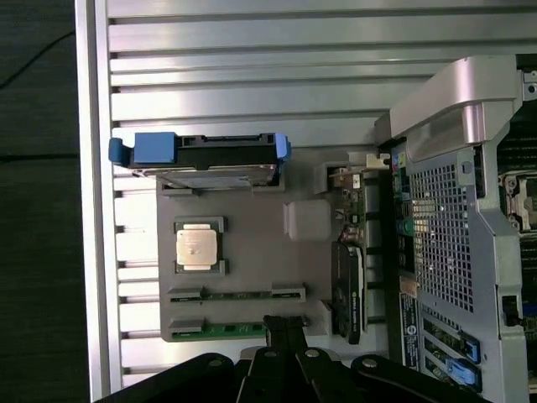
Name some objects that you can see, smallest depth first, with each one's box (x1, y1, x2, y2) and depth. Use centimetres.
white plastic block: [284, 200, 331, 241], 23.4 cm
silver computer case: [375, 55, 534, 403], 25.2 cm
black graphics card: [331, 242, 365, 344], 30.1 cm
green RAM stick: [172, 322, 265, 341], 35.2 cm
CPU processor: [175, 217, 227, 275], 35.4 cm

